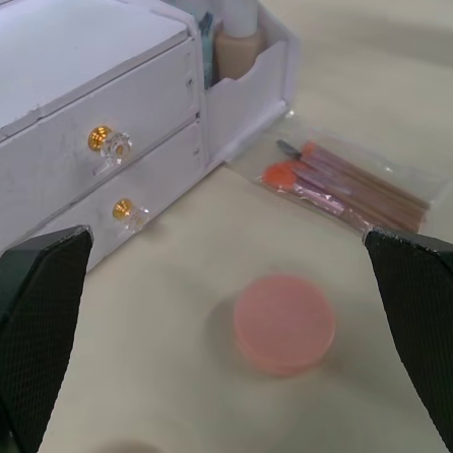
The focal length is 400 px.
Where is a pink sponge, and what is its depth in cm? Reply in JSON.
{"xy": [283, 313], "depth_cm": 21.9}
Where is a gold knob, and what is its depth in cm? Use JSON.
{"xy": [101, 133], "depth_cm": 20.2}
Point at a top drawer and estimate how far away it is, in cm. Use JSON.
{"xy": [7, 189], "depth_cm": 17.8}
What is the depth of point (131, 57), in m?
0.21
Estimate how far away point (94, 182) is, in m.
0.21
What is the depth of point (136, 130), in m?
0.22
